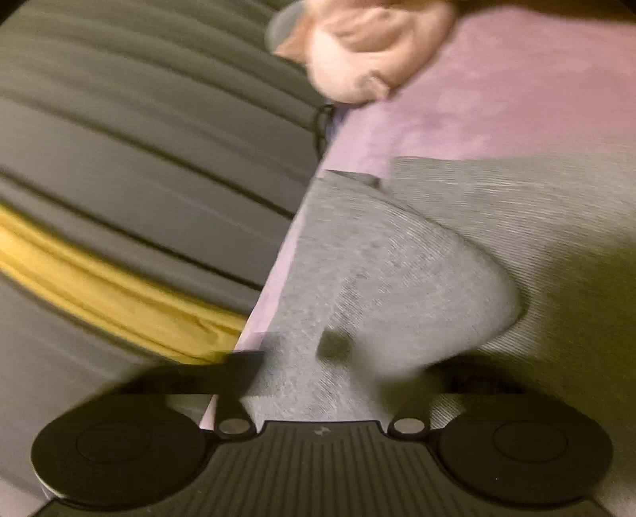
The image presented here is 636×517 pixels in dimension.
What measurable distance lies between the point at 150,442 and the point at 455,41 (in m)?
0.374

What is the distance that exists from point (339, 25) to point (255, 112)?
901 millimetres

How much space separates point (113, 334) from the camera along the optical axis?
923 millimetres

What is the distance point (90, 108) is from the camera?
76.6cm

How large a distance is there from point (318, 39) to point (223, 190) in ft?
2.664

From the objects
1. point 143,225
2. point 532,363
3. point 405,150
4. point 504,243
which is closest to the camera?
point 532,363

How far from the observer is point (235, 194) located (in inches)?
41.51

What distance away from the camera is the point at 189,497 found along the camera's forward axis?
0.034 metres

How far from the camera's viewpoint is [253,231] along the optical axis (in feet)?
3.615

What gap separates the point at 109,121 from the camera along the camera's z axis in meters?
0.813

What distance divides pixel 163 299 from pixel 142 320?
4.67 inches

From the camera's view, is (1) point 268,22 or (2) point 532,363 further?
(1) point 268,22

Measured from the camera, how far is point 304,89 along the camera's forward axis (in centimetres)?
107.9

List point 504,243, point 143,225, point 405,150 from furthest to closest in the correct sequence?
1. point 143,225
2. point 405,150
3. point 504,243

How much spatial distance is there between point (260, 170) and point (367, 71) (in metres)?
0.852

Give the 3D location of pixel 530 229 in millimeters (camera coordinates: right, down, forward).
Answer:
(102, -17, 116)

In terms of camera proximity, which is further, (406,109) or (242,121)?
(242,121)

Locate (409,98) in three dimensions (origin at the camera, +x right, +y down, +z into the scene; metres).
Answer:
(0.092, -0.173, 0.263)

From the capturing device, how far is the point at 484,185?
0.148m

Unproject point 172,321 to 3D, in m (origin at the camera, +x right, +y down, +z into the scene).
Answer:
(-0.531, 0.200, 0.958)

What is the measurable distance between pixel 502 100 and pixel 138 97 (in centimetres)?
119.5

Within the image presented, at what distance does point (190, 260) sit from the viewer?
3.358 feet

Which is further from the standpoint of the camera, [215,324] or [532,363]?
[215,324]
